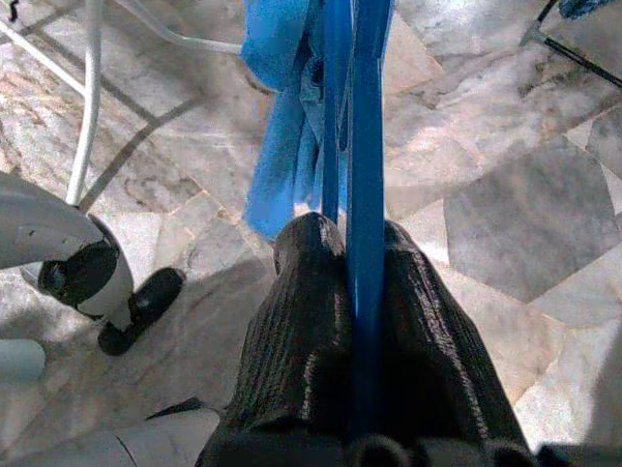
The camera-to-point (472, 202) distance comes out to 957 millimeters.
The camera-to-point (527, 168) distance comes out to 998 millimeters.
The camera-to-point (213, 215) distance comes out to 877 millimeters.
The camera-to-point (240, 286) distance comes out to 836 millimeters.
